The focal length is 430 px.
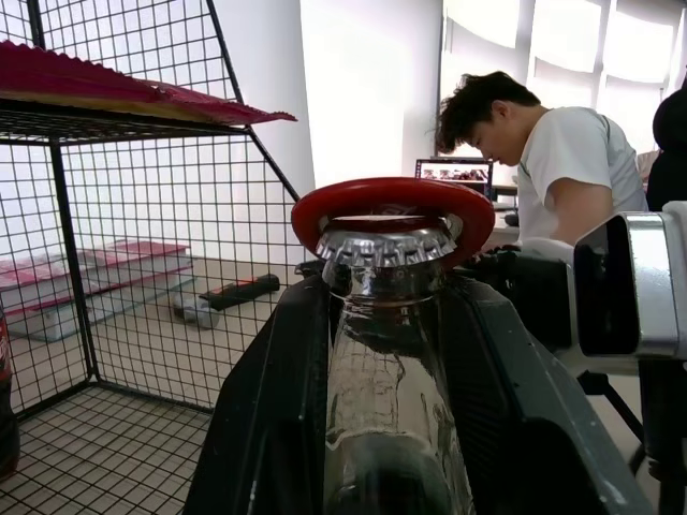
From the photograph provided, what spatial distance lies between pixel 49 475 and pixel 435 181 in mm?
300

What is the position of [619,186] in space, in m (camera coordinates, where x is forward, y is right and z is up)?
(0.913, 0.599, 0.147)

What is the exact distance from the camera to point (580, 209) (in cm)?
88.4

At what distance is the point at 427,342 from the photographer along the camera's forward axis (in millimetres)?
83

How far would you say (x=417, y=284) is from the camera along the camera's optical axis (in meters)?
0.080

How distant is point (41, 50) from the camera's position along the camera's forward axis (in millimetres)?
111

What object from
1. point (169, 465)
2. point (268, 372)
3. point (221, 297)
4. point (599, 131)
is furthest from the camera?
point (599, 131)

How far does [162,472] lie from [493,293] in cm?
25.6

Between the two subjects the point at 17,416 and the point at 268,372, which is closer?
the point at 268,372

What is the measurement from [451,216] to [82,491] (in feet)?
0.893

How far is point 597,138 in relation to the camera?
895mm

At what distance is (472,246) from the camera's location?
90mm

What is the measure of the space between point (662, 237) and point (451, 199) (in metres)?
0.085

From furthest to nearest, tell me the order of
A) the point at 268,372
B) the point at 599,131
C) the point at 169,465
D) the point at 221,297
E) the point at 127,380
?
1. the point at 599,131
2. the point at 221,297
3. the point at 127,380
4. the point at 169,465
5. the point at 268,372

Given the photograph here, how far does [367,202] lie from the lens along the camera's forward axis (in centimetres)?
8.4

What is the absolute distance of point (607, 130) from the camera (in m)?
0.906

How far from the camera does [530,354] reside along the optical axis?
2.54 inches

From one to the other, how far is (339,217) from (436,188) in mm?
20

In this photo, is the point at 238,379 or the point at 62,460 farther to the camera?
the point at 62,460

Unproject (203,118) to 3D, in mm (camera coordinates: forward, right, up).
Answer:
(200, -65, 64)

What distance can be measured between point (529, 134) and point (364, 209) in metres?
1.005

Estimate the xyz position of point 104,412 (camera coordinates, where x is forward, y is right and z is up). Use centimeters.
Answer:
(32.3, -18.3, -12.2)

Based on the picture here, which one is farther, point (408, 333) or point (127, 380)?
point (127, 380)
